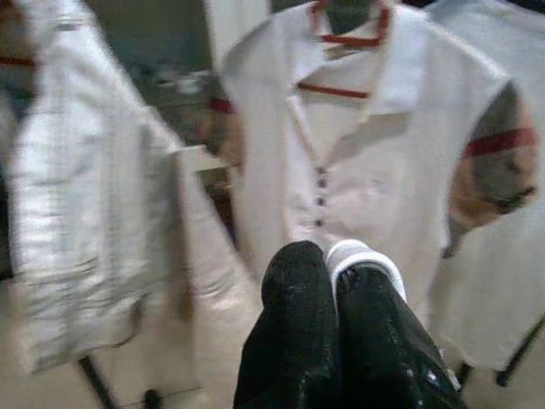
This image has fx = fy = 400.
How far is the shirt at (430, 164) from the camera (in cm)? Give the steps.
Physical size ≈ 35.3 cm
Edges: (243, 161), (534, 167)
Size in the image = √((534 - 243)² + (167 - 161)²) = 291 px
Distance from the camera = focal length × physical size / size in the image = 400 × 35.3 / 291 = 48.5 cm
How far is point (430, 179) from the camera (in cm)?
43.2
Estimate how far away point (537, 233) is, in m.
0.56
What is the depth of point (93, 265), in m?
0.37
